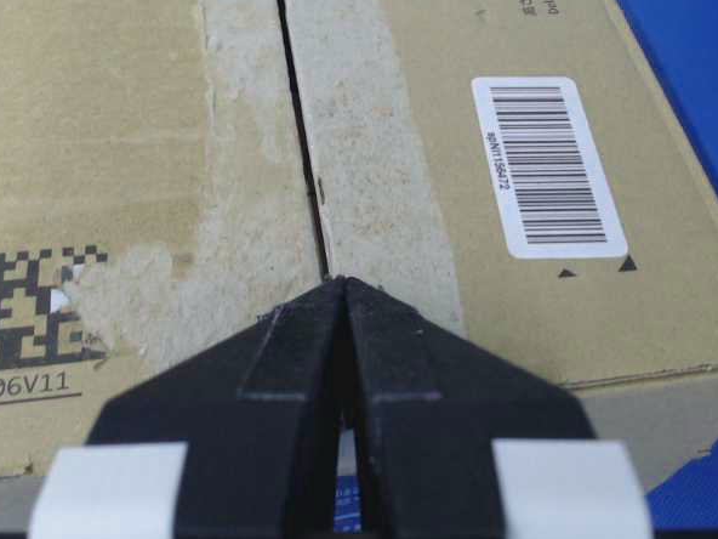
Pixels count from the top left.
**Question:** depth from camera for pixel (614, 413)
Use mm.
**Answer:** 174 millimeters

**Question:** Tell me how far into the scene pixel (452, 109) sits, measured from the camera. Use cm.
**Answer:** 19.8 centimeters

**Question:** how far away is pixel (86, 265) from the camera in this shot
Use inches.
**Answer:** 6.9 inches

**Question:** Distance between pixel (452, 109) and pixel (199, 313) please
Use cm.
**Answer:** 8.2 centimeters

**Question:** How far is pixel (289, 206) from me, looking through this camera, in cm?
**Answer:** 18.5 centimeters

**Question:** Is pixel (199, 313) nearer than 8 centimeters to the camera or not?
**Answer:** no

